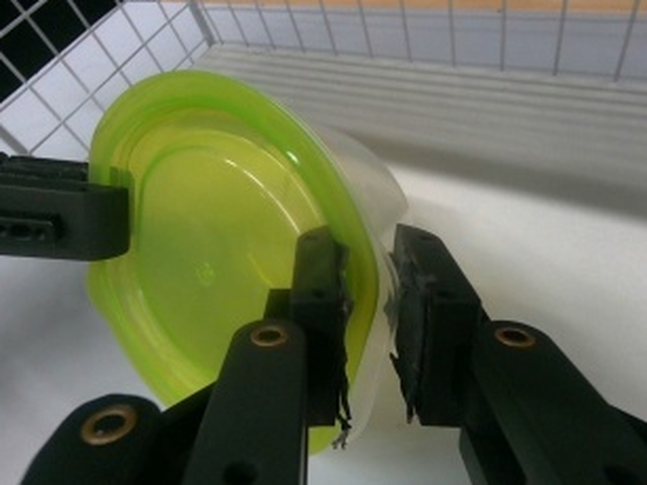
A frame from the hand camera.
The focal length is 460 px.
Point (323, 382) nearer to the lens than point (622, 289)?
(A) No (B) Yes
B
Give me the depth of point (513, 393).
(A) 0.006 m (B) 0.012 m (C) 0.059 m (D) 0.027 m
C
Quick check: how far is point (323, 382) from point (622, 289)?
(A) 0.401 m (B) 0.073 m (C) 0.227 m (D) 0.128 m
D
Point (41, 81): less than 0.6 m from camera?
(A) No (B) Yes
B
From point (513, 393), how far is point (228, 275)?
(A) 0.158 m (B) 0.091 m
B
Estimate the real-world distance between point (41, 81) and point (549, 211).
(A) 2.122 m (B) 0.977 m (C) 0.450 m (D) 0.207 m
C
between point (549, 211) and point (228, 275) which is further from camera
(A) point (228, 275) (B) point (549, 211)
B
